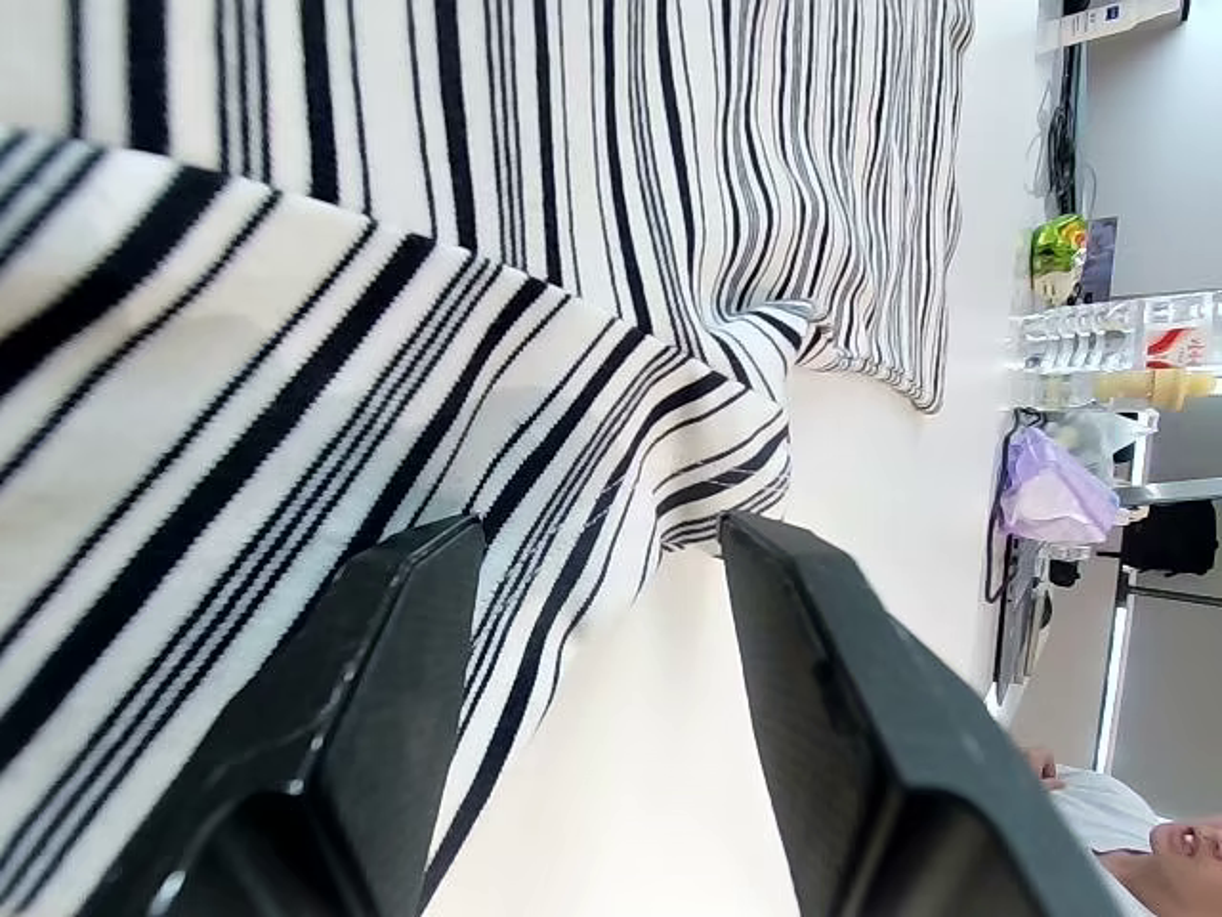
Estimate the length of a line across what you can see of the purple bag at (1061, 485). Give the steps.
Physical span ≈ 9.8 cm
Edge pixels: (1054, 543), (1066, 450)
Span in pixels = √((1066 − 1054)² + (543 − 450)²) = 94 px
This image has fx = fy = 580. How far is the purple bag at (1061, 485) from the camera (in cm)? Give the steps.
Depth = focal length × physical span ÷ span in pixels = 580 × 9.8 ÷ 94 = 60.5 cm
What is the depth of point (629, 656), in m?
0.13
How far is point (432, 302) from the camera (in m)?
0.09
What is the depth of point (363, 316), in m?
0.08
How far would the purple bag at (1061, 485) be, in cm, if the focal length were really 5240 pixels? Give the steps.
Depth = focal length × physical span ÷ span in pixels = 5240 × 9.8 ÷ 94 = 546.3 cm
